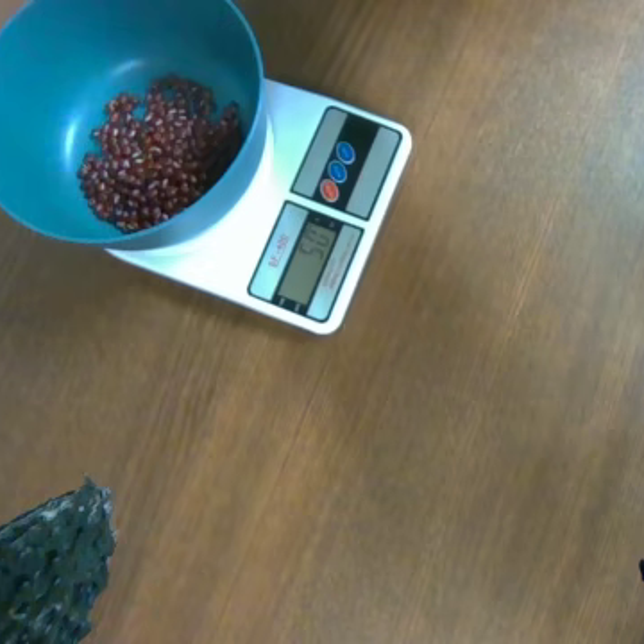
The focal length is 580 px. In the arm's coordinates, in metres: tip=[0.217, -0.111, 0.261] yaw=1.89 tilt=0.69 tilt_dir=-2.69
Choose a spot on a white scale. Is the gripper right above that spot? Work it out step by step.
White scale: at (278, 258)
Spot straight below the gripper: (431, 476)
Error right in the image ≈ -0.097 m
Error up in the image ≈ 0.135 m
Image right, in the arm's axes = (cos(yaw), sin(yaw)) = (cos(1.89), sin(1.89)) = (-0.314, 0.949)
Image up, in the arm's axes = (-sin(yaw), cos(yaw)) = (-0.949, -0.314)
Move = error right × image right + error up × image up = -0.097 × (-0.314, 0.949) + 0.135 × (-0.949, -0.314) = (-0.098, -0.134) m
Goal = tip + move = (0.217, -0.111) + (-0.098, -0.134) = (0.119, -0.245) m
Length of the move = √((-0.098)² + (-0.134)²) = 0.166 m
Lined up (within 0.02 m)? 0.166 ≥ 0.02, so no
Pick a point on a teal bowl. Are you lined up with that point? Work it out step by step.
Teal bowl: at (79, 50)
Spot straight below the gripper: (431, 476)
Error right in the image ≈ -0.216 m
Error up in the image ≈ 0.257 m
Image right, in the arm's axes = (cos(yaw), sin(yaw)) = (cos(1.89), sin(1.89)) = (-0.314, 0.949)
Image up, in the arm's axes = (-sin(yaw), cos(yaw)) = (-0.949, -0.314)
Move = error right × image right + error up × image up = -0.216 × (-0.314, 0.949) + 0.257 × (-0.949, -0.314) = (-0.176, -0.286) m
Goal = tip + move = (0.217, -0.111) + (-0.176, -0.286) = (0.041, -0.397) m
Length of the move = √((-0.176)² + (-0.286)²) = 0.336 m
Lined up (within 0.02 m)? 0.336 ≥ 0.02, so no
